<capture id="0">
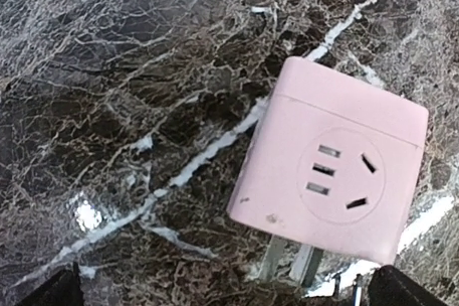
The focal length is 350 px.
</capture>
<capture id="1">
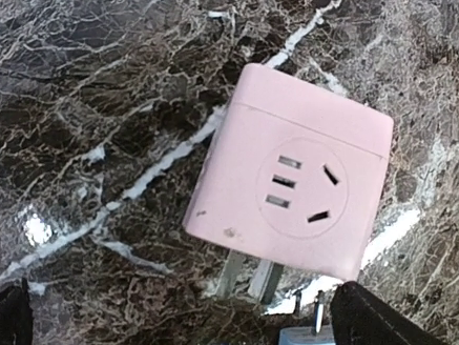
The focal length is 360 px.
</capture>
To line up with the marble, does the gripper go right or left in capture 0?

left

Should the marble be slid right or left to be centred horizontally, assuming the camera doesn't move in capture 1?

right

